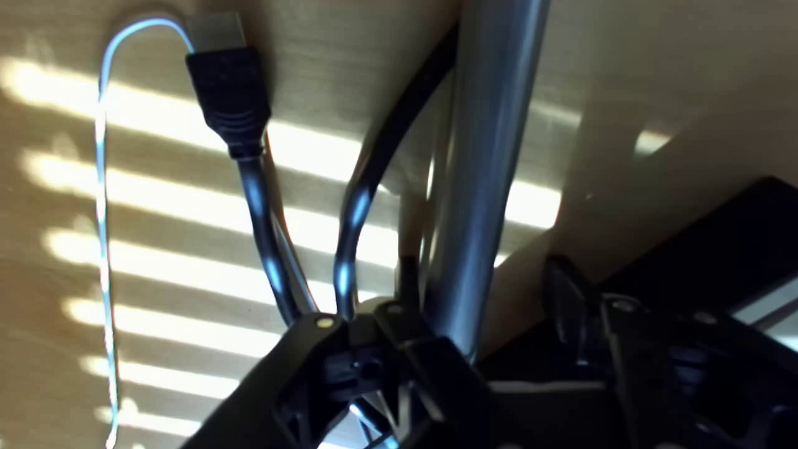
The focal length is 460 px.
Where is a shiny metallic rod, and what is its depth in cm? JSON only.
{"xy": [502, 25], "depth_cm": 11.9}
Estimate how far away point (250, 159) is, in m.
0.143
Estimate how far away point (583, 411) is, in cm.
9.0
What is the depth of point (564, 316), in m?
0.150
